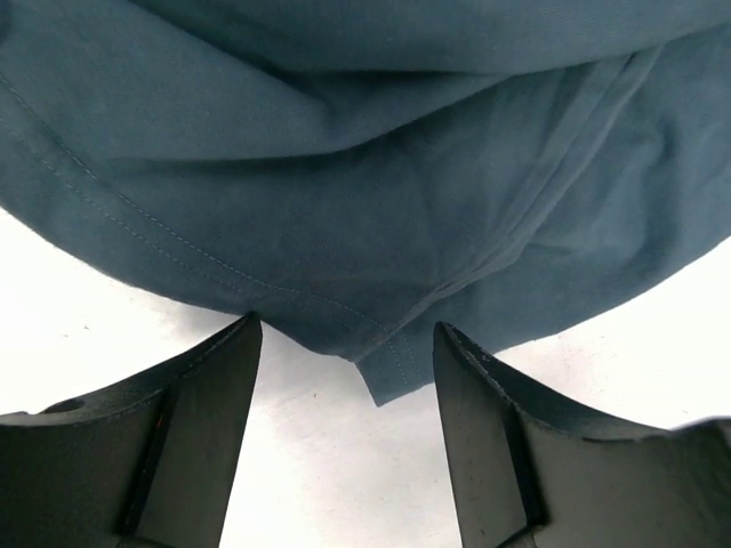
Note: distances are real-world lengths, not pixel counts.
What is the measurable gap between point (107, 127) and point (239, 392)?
0.078 metres

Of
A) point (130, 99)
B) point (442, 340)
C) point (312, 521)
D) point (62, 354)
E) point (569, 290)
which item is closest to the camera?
point (130, 99)

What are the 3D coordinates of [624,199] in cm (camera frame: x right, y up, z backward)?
(9.4, 2.8, -16.1)

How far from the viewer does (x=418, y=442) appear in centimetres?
20.8

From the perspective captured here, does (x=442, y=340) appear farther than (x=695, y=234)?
No

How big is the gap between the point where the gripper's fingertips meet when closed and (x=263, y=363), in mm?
46

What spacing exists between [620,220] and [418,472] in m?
0.143

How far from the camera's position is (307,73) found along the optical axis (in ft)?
0.389

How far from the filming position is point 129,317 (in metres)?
0.158

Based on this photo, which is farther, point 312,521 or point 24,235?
point 312,521

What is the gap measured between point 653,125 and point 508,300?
80mm

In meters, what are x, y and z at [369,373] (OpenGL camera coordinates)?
(0.002, -0.039, -0.182)

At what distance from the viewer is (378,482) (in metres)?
0.211

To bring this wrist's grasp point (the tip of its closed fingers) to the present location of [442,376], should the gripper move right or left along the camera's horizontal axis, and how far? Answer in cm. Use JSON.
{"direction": "right", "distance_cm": 3.0}

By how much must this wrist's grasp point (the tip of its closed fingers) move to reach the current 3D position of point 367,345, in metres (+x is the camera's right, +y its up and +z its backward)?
(0.007, -0.008, -0.020)

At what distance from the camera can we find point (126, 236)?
125 millimetres

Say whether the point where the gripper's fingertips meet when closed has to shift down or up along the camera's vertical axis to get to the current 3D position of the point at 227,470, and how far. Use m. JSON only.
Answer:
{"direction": "down", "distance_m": 0.034}

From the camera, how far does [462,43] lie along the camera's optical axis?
0.370 feet

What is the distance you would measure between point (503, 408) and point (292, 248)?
0.083 m

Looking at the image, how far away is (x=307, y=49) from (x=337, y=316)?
0.085 m

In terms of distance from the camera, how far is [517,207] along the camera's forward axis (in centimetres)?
15.2

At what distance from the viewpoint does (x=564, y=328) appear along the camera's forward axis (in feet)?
0.613

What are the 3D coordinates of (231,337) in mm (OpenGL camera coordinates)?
(-36, -17, -122)

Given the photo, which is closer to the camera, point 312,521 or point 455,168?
point 455,168

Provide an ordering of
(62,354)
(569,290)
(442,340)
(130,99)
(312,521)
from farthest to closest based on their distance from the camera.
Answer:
(312,521) → (569,290) → (62,354) → (442,340) → (130,99)

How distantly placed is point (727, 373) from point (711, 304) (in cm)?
5.1

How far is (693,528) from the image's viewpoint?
1.46 inches
